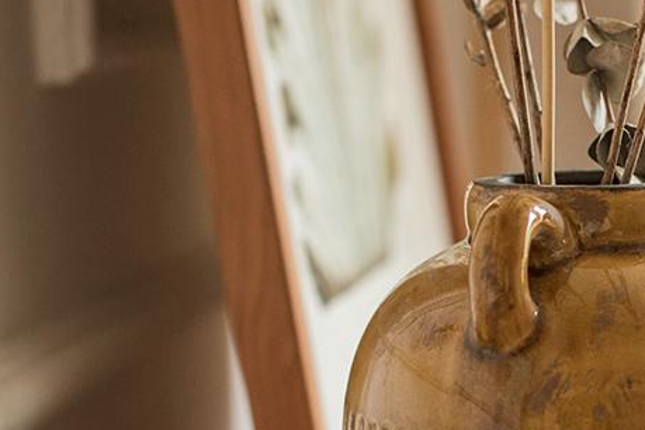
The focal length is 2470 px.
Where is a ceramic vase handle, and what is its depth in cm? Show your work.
Pixel: (510, 266)
Edges: (492, 350), (530, 194)
Apparent size = sqrt((530 - 492)**2 + (350 - 194)**2) = 161 px
Physical size ~ 5.1 cm
Distance from the camera = focal length * physical size / apparent size = 2470 * 5.1 / 161 = 78.2 cm
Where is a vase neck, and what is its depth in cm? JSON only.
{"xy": [611, 208], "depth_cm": 80.4}
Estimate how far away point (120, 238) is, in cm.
110.0
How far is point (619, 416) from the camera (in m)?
0.78
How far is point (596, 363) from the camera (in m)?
0.78
